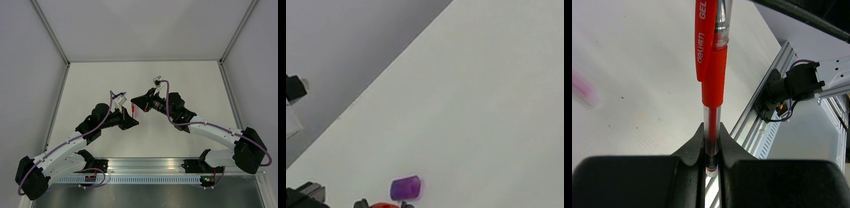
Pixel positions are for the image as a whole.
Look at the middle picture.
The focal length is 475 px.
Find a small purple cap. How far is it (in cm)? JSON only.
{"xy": [406, 188], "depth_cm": 51.8}
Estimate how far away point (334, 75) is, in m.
0.741
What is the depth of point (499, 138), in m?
0.501
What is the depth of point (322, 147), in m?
0.684
